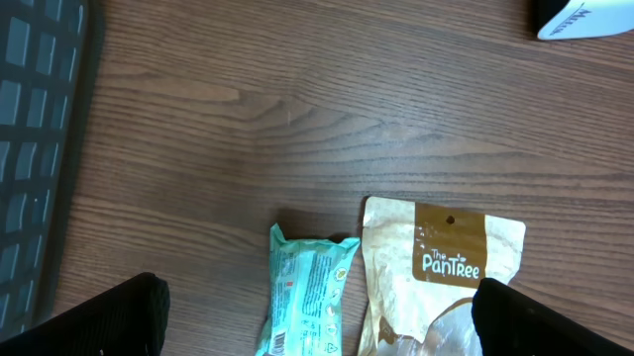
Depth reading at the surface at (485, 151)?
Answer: ~29.6 cm
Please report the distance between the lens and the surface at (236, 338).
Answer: ~30.2 cm
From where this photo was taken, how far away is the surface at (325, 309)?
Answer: ~27.7 cm
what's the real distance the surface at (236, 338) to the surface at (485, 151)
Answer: ~29.2 cm
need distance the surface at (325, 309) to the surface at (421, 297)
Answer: ~8.1 cm
